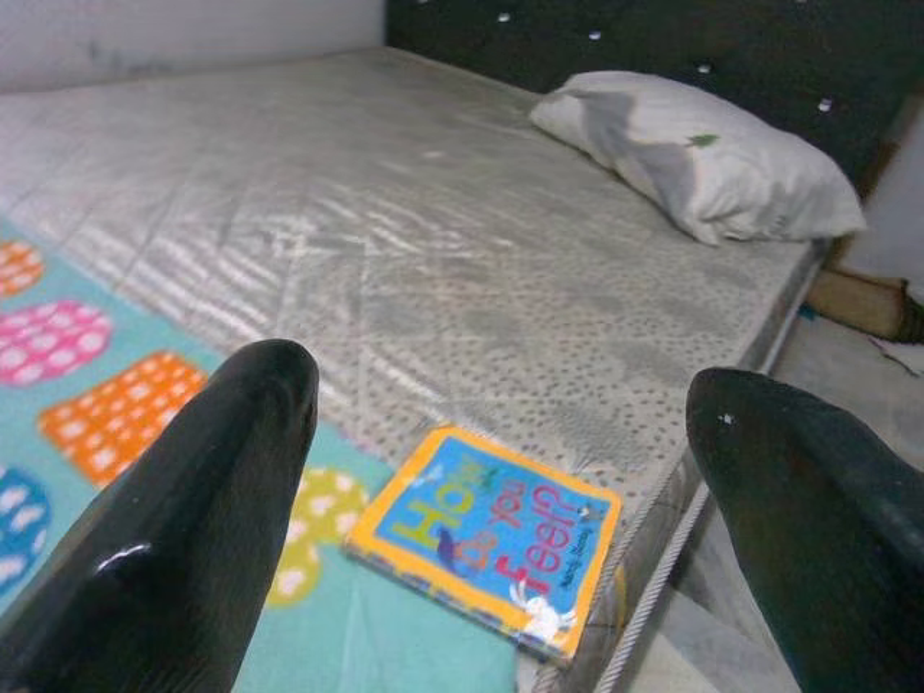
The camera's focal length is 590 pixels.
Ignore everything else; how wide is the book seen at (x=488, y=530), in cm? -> Approx. 17.2 centimetres
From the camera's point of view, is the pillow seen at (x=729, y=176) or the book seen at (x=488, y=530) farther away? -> The pillow
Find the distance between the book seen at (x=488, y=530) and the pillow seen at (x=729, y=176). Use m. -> Approx. 0.715 metres
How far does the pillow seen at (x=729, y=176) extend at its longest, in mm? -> Approx. 595 millimetres
